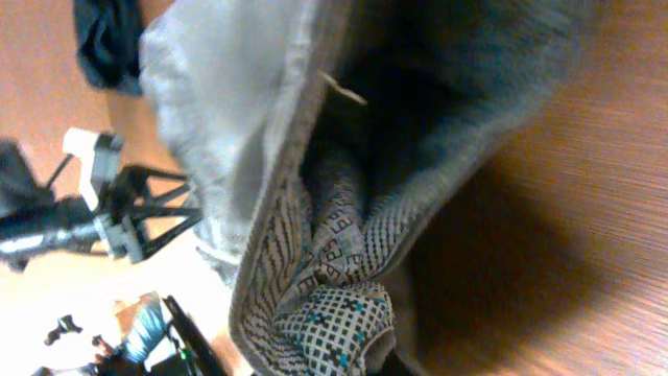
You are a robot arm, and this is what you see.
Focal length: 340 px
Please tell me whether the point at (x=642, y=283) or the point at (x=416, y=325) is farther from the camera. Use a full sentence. Between the point at (x=642, y=283) and the point at (x=416, y=325), the more distant from the lens is the point at (x=416, y=325).
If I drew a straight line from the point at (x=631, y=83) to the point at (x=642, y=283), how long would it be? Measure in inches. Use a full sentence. The actual distance between the point at (x=631, y=83) and the point at (x=642, y=283) is close to 2.9 inches.
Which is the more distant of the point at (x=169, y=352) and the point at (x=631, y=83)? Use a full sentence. Of the two, the point at (x=169, y=352) and the point at (x=631, y=83), the farther is the point at (x=169, y=352).
